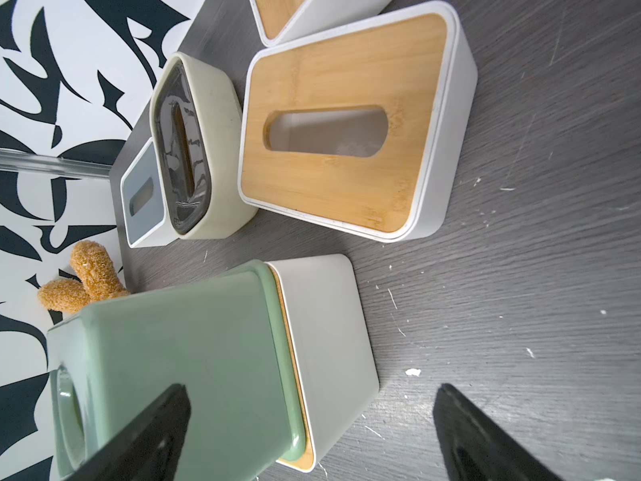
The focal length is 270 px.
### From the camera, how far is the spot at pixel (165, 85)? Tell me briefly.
Roughly 33.8 centimetres from the viewpoint.

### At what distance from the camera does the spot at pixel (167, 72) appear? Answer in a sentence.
The spot at pixel (167, 72) sits about 33.0 centimetres away.

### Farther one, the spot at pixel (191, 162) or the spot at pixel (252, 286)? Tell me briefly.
The spot at pixel (191, 162), by depth.

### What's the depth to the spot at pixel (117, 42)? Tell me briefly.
45.2 centimetres, roughly.

